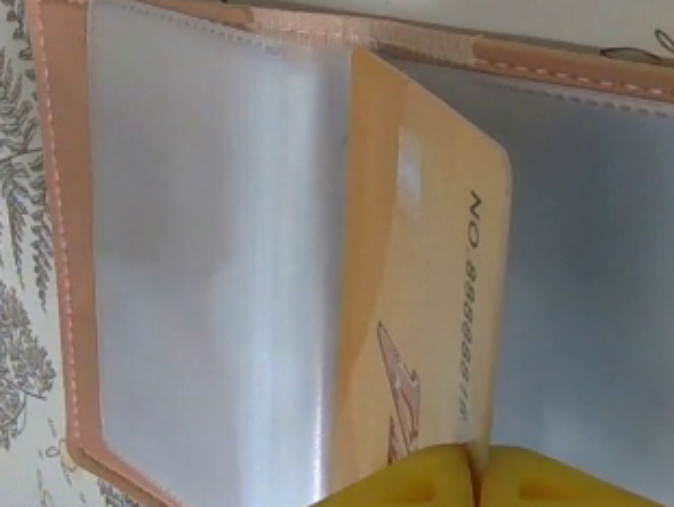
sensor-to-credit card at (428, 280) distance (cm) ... 10.1
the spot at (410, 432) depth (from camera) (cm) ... 11.0
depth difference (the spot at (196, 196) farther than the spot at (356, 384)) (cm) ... 2.1
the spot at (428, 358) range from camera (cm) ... 10.3
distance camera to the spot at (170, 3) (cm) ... 15.4
